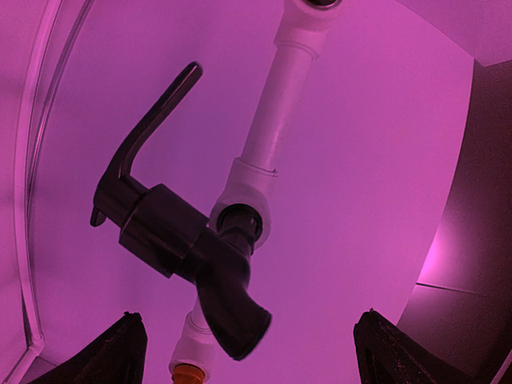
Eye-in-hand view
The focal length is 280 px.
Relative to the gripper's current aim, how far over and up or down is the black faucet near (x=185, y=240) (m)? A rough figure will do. left by 0.02 meters; up by 0.03 meters
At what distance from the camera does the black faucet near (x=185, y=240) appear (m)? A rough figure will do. 0.09 meters
